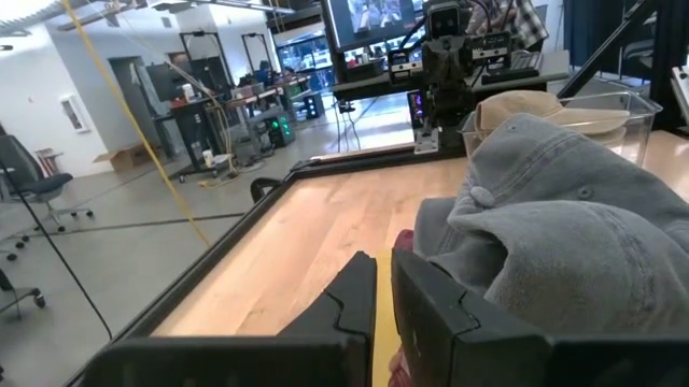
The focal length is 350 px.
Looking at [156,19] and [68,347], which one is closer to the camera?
[68,347]

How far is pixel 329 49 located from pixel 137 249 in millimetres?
2413

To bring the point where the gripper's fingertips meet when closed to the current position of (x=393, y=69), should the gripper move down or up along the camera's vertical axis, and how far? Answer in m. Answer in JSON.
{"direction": "up", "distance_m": 0.226}

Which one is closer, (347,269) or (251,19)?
(347,269)

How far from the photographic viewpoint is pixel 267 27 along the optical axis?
16.474ft

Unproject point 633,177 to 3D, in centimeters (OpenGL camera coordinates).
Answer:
(16.7, 1.1, -20.1)

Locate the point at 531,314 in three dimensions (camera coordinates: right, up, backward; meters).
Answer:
(0.075, -0.048, -0.141)

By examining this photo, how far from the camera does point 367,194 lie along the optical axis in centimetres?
65.7

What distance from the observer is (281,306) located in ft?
1.309

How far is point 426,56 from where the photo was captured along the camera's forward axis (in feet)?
1.726

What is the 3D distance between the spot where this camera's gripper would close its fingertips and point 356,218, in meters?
0.460

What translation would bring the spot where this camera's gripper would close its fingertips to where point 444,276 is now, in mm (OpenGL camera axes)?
(13, 0, 27)

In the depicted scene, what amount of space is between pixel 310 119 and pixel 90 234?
128.21 inches

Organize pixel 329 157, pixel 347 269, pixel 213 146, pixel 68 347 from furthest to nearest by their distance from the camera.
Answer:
1. pixel 213 146
2. pixel 68 347
3. pixel 329 157
4. pixel 347 269

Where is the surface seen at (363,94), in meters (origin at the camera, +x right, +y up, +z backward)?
(0.059, 0.380, -1.284)

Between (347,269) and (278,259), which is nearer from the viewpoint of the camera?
(347,269)

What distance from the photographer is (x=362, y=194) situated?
66.3 centimetres

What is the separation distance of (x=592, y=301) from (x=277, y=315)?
1.045 ft

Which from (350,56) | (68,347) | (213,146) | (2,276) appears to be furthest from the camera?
(213,146)

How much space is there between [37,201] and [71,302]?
6.339 ft

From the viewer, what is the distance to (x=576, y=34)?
3689mm

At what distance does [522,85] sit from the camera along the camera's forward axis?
1.008 metres

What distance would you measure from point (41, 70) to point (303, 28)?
357.5 cm

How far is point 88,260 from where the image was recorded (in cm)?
274.9

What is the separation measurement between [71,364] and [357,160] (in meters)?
1.804

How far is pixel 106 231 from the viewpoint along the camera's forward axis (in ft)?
10.925

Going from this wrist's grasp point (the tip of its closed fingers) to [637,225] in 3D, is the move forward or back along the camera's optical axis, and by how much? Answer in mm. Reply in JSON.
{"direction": "forward", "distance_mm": 43}
